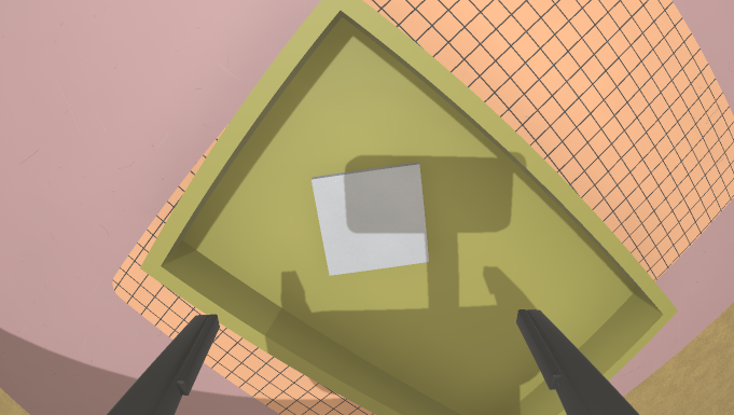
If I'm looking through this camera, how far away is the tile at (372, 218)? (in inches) 8.1 in
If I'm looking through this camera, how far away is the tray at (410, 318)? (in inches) 9.0 in
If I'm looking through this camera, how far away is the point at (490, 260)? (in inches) 8.6 in
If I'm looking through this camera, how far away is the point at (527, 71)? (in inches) 7.5 in
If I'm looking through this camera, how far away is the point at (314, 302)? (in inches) 8.8 in
